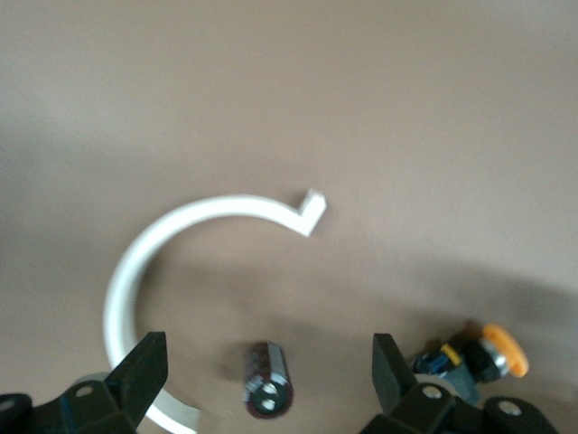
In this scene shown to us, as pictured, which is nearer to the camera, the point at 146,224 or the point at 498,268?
the point at 146,224

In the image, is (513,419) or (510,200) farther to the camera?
(510,200)

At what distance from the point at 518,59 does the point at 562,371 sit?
0.777 ft

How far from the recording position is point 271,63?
0.760 feet

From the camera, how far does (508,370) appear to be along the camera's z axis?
22.2 cm

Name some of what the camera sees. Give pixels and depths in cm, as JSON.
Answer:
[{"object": "capacitor", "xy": [266, 380], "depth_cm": 20.1}]

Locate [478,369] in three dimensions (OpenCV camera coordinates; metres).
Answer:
(0.120, 0.095, 0.223)

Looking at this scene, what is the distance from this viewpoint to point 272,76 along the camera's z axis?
0.23 meters

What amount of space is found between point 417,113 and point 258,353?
0.20 m

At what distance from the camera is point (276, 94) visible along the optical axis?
0.765 feet

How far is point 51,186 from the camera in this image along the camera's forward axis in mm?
221

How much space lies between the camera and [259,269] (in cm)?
24.0

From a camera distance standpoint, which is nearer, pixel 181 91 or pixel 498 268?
pixel 181 91

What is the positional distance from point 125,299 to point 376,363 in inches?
6.08

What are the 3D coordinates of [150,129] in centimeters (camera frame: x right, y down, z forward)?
(-9.2, -5.9, 22.5)

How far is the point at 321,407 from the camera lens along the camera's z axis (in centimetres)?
25.3

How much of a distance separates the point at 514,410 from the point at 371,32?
0.756ft

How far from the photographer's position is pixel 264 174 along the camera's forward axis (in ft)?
0.77
